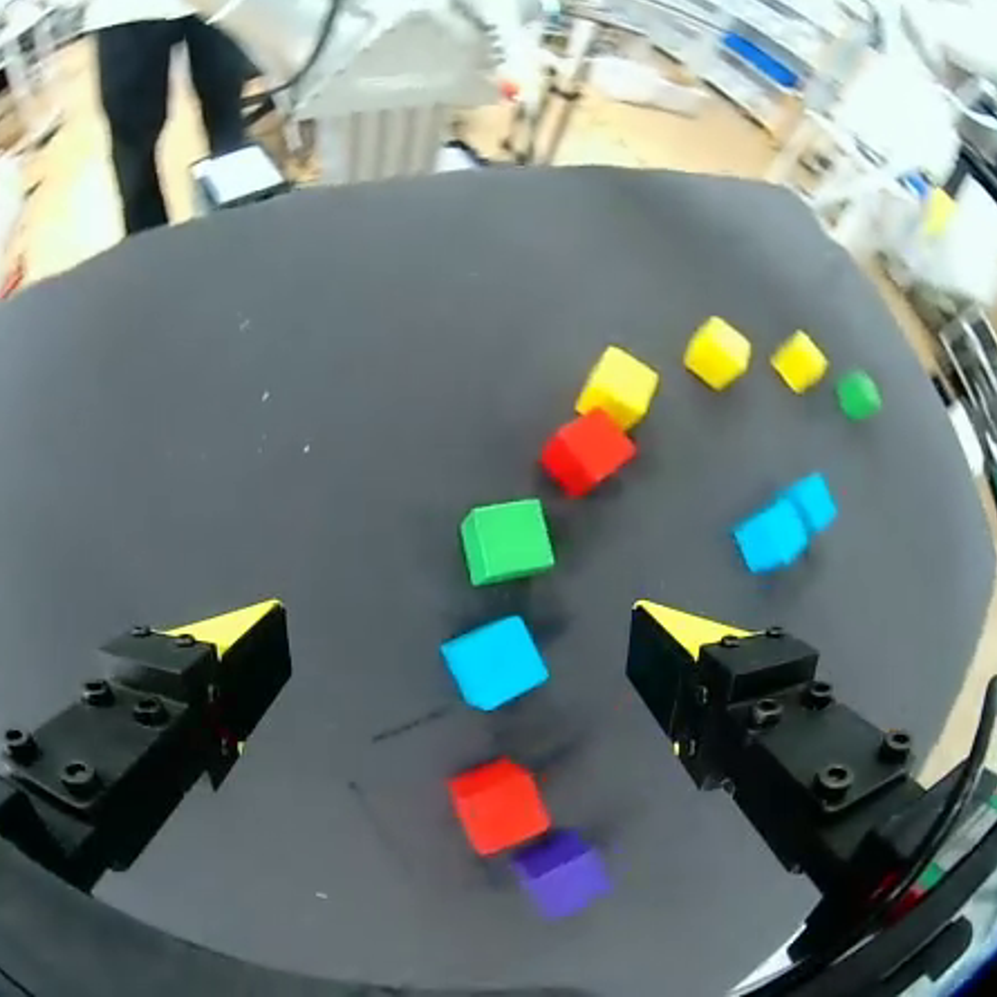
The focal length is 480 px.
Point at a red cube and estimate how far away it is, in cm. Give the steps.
Pixel: (588, 449)
Opposite edges: (556, 478), (615, 426)
Size in the image = √((615 - 556)² + (478 - 426)²) = 79 px
True size ≈ 3.8 cm
Distance = focal length × true size / size in the image = 480 × 3.8 / 79 = 23.1 cm
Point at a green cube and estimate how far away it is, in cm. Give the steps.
Pixel: (502, 536)
Opposite edges: (499, 505), (514, 580)
Size in the image = √((514 - 499)² + (580 - 505)²) = 76 px
True size ≈ 3.1 cm
Distance = focal length × true size / size in the image = 480 × 3.1 / 76 = 19.6 cm
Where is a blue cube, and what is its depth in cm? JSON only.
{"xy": [494, 662], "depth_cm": 16.6}
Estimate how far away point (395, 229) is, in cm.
29.1
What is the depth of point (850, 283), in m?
0.419
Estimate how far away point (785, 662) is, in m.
0.063
